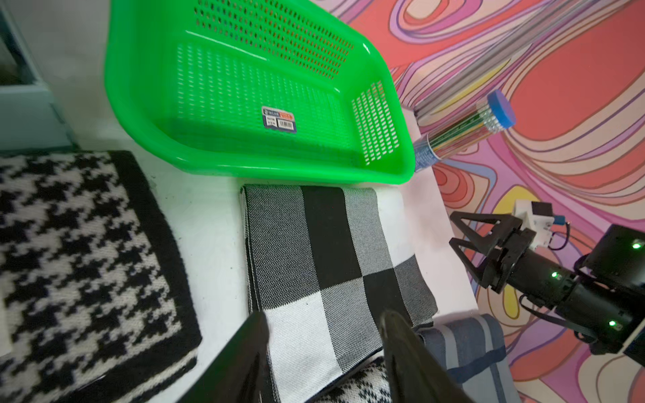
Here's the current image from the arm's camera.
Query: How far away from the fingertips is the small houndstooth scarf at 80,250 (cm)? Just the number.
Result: 18.7
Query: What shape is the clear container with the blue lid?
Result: Cylindrical
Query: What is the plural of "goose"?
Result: Geese
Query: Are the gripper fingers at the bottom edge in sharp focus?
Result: No, the dark fingers at the bottom edge look blurry.
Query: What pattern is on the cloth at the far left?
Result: Black and white houndstooth
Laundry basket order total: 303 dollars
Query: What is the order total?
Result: 303 dollars
